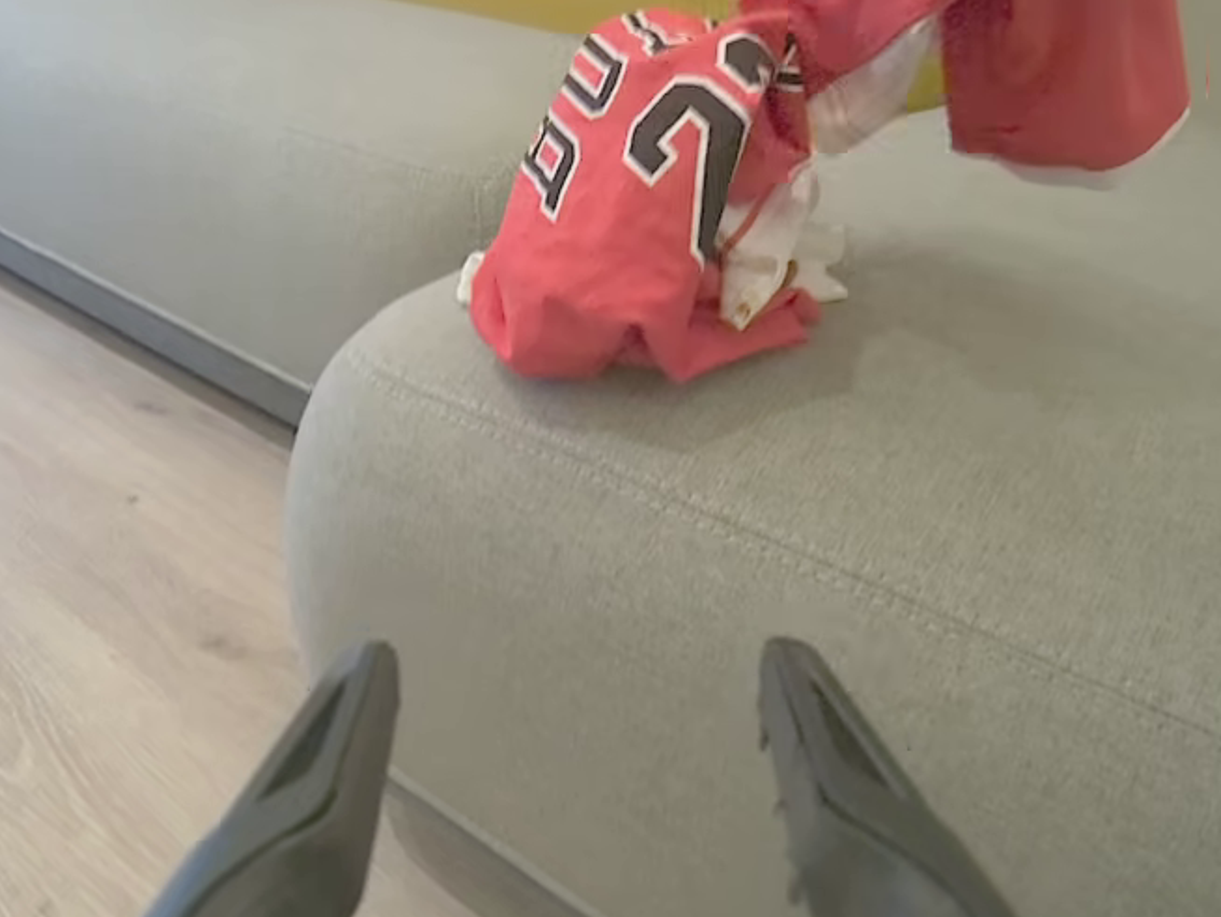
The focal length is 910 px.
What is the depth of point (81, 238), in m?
1.006
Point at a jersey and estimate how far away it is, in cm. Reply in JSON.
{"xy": [671, 141], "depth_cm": 31.7}
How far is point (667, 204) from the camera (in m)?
0.319
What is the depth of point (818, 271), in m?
0.424
